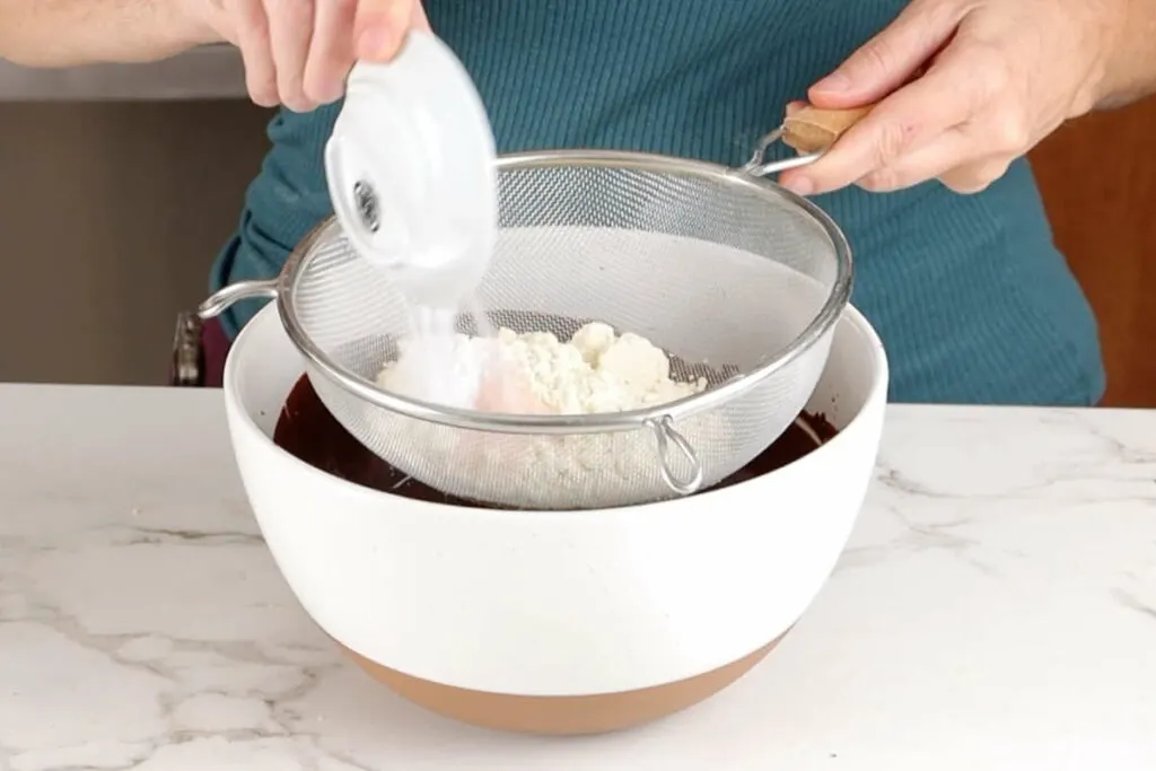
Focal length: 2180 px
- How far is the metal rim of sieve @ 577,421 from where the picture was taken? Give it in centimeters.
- Its depth is about 73.8 centimeters.
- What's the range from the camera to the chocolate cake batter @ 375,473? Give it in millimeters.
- Maybe 835 millimeters.
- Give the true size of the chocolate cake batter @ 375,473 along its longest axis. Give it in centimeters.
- close to 21.6 centimeters
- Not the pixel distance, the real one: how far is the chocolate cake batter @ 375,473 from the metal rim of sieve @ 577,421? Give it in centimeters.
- Roughly 12.6 centimeters in a straight line.
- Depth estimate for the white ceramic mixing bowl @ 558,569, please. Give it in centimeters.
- Looks like 71.5 centimeters.
